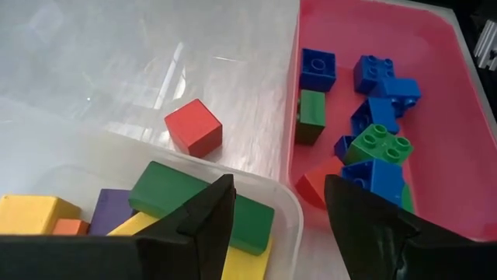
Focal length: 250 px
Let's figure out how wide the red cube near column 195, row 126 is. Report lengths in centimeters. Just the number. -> 3.6
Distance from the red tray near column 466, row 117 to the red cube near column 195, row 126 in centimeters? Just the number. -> 19.1
